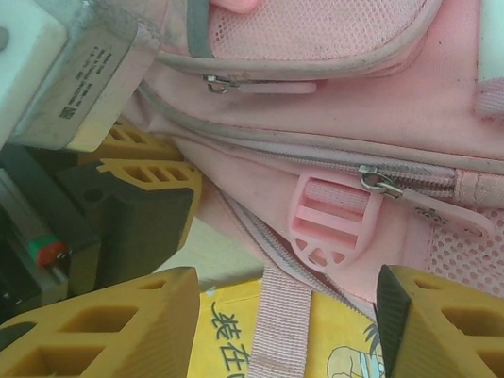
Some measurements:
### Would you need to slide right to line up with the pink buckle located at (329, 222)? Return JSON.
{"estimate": true}

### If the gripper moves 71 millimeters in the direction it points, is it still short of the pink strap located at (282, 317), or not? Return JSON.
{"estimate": false}

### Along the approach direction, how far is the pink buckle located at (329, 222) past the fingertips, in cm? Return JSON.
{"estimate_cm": 4.3}

